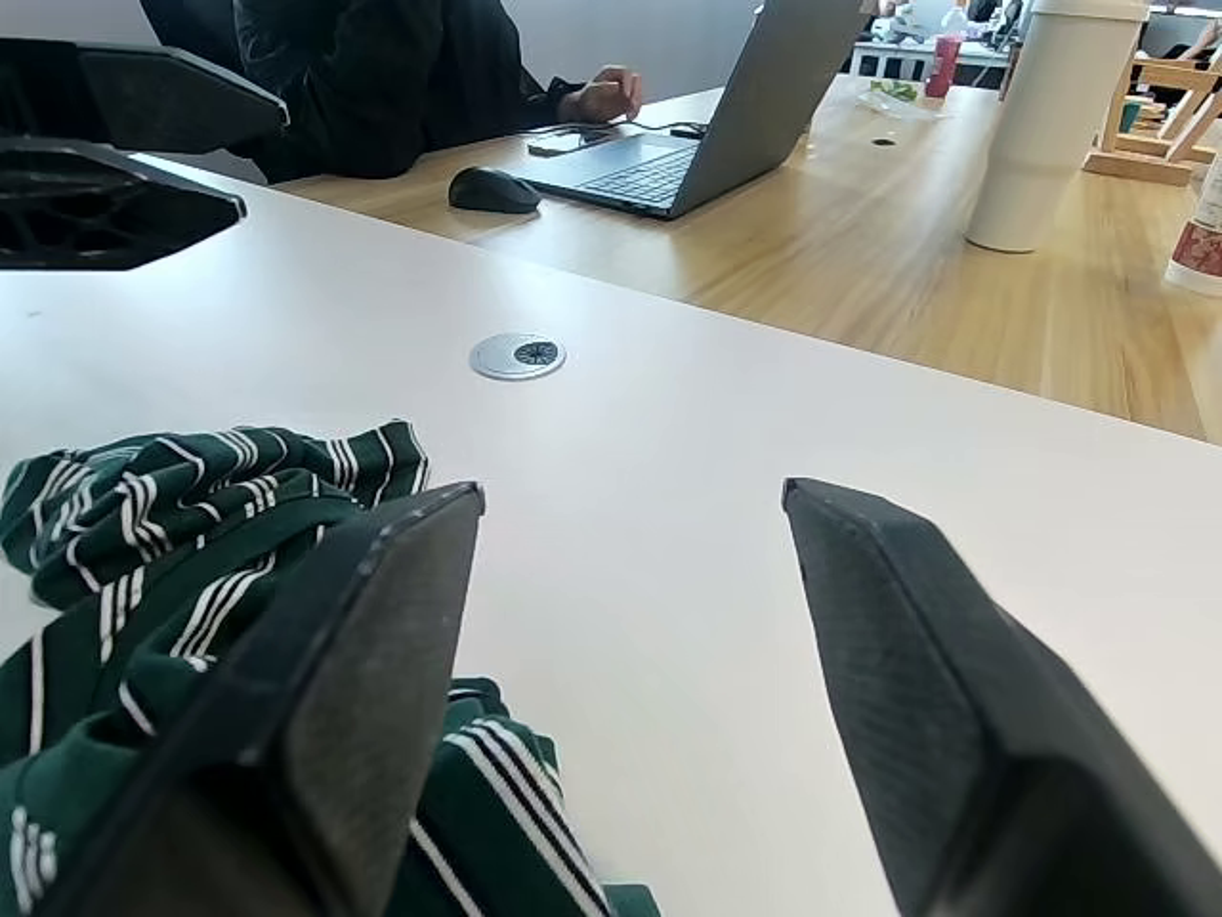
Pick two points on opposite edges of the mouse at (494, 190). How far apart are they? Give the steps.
Physical span ≈ 9.9 cm
Opposite edges: (449, 186), (540, 195)
Apparent span = √((540 - 449)² + (195 - 186)²) = 91 px
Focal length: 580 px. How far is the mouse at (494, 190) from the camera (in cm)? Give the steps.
Distance from the camera = focal length · physical span / apparent span = 580 · 9.9 / 91 = 63.1 cm
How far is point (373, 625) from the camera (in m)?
0.065
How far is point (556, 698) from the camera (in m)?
0.196
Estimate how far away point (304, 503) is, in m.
0.229
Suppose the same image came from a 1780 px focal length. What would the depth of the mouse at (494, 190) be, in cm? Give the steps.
Distance from the camera = focal length · physical span / apparent span = 1780 · 9.9 / 91 = 193.6 cm
